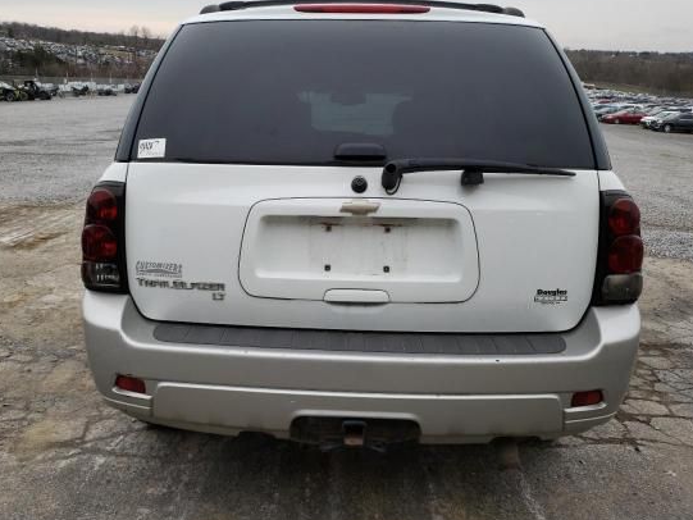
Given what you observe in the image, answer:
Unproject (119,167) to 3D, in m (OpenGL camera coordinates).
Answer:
(-0.84, 0.35, -2.38)

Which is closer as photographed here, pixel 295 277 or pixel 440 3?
pixel 295 277

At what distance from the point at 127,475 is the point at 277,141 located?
1699mm

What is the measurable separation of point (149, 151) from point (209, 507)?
1.49m

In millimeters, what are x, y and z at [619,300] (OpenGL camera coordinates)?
(991, -146, -2401)

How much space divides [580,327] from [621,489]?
106cm

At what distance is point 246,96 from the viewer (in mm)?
2413

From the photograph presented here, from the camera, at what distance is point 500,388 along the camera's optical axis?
2250 millimetres

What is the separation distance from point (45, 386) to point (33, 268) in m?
2.60

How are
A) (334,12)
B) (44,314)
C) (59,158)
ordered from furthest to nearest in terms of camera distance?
(59,158)
(44,314)
(334,12)

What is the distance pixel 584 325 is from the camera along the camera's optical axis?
238 centimetres

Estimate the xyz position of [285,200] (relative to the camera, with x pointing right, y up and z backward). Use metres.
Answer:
(-0.22, 0.21, -2.26)

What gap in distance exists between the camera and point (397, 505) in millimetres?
2798

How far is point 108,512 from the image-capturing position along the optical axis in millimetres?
2661

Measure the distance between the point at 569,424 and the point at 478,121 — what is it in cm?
115

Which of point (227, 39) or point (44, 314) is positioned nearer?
point (227, 39)

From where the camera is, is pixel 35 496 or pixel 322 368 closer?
pixel 322 368

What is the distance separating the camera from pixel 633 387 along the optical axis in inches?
159

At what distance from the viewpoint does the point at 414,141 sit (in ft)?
7.66

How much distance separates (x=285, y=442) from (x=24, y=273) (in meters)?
3.77

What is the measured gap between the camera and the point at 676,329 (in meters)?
5.07

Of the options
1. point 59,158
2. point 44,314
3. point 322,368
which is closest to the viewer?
point 322,368

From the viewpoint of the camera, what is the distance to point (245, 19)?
8.57 ft
